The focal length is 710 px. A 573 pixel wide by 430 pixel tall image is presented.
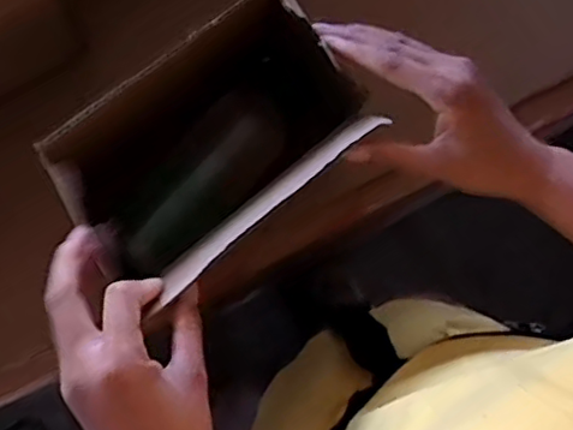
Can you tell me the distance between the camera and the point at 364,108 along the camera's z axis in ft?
1.561

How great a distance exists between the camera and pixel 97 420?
1.178 feet

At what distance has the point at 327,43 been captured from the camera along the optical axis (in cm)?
43.8

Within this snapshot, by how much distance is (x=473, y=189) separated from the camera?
0.437 meters

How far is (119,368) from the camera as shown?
35.0 cm

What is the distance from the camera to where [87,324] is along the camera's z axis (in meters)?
0.373

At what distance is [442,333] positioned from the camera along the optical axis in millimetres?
539

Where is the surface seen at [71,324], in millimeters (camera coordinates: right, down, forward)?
(-115, 57, 371)

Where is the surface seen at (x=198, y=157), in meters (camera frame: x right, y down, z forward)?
(-0.073, -0.048, 0.563)

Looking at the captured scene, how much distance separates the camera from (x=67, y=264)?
38.7 centimetres

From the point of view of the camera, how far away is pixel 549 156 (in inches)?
17.99
